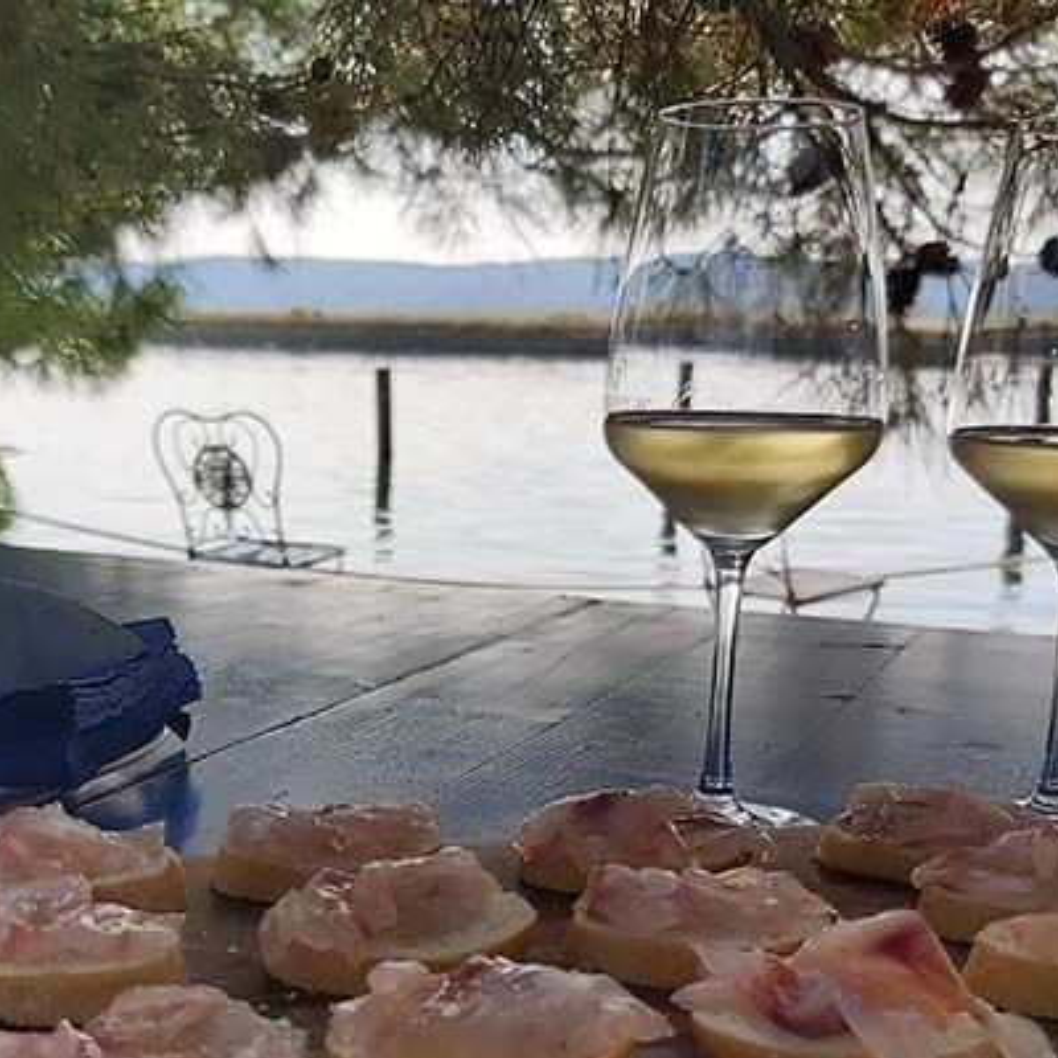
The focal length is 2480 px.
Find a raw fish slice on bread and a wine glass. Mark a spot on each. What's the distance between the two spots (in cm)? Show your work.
Raw fish slice on bread: at (863, 1022), depth: about 52.8 cm
Wine glass: at (747, 345), depth: about 66.7 cm
Difference in the image plane: about 16.2 cm
Depth difference = 66.7 - 52.8 = 13.9 cm
Total distance = sqrt(difference in the image plane^2 + depth difference^2) = sqrt(16.2^2 + 13.9^2) = 21.3 cm
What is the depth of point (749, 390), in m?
0.670
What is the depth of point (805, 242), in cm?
68.2
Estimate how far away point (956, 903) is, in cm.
60.4
